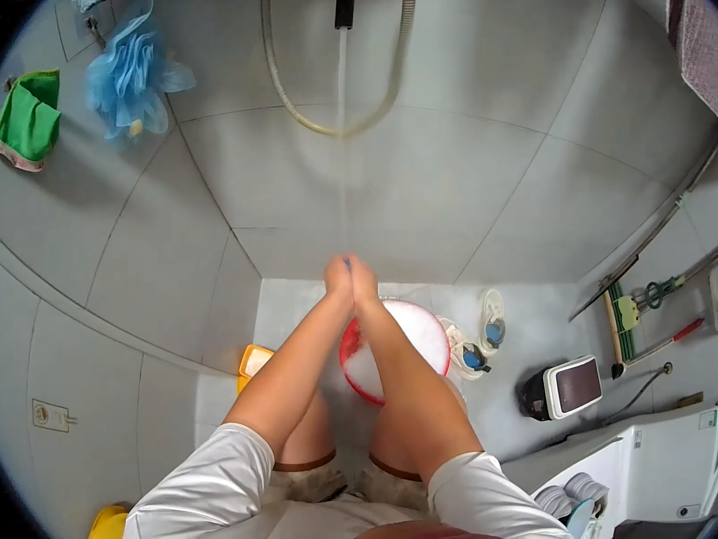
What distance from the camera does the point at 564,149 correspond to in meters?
0.461

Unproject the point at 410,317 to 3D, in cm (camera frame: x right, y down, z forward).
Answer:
(17.2, 15.9, 90.6)

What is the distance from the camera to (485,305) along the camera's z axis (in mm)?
977

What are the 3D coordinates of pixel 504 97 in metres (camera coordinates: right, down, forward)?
(0.268, -0.326, 0.394)

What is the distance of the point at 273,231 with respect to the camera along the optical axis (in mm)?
828

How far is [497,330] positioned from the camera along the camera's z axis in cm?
99.0

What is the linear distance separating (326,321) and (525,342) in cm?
89.4

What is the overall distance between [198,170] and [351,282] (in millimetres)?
469

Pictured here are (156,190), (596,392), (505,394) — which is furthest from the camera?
(505,394)

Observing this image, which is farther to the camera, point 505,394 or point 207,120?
point 505,394

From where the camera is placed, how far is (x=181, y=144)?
48.0 cm

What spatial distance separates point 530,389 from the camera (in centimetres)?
74.1

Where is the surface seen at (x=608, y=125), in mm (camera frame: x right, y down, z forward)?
(552, -323, 360)

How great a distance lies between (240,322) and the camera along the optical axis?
0.854m

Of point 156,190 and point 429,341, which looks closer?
point 156,190

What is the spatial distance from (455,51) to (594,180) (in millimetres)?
511

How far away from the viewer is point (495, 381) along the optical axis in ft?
2.885

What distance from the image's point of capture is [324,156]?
0.568 m

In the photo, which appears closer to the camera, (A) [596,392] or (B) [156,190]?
(B) [156,190]

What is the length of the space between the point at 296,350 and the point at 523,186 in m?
0.636

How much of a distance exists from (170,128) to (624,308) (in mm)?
1506

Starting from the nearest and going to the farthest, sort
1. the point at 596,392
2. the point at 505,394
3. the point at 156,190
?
1. the point at 156,190
2. the point at 596,392
3. the point at 505,394

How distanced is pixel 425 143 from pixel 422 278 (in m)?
0.610
